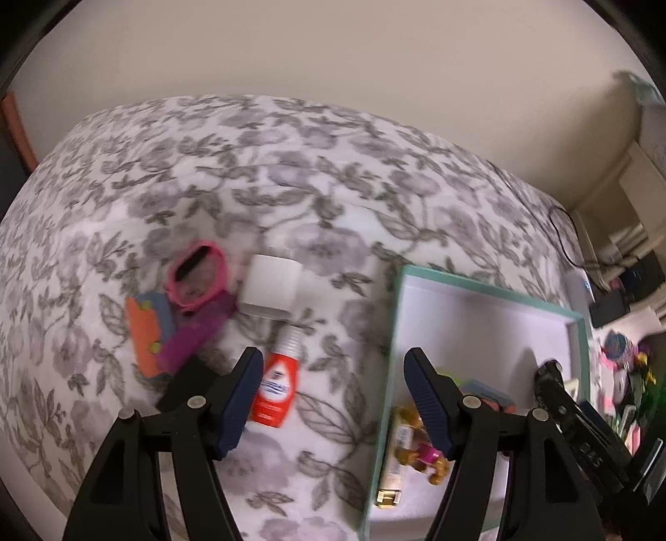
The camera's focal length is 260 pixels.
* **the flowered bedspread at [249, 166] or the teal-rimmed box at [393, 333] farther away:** the flowered bedspread
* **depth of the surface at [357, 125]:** 0.335 m
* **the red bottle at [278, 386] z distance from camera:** 0.161 m
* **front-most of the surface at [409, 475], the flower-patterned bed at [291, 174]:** the surface at [409, 475]
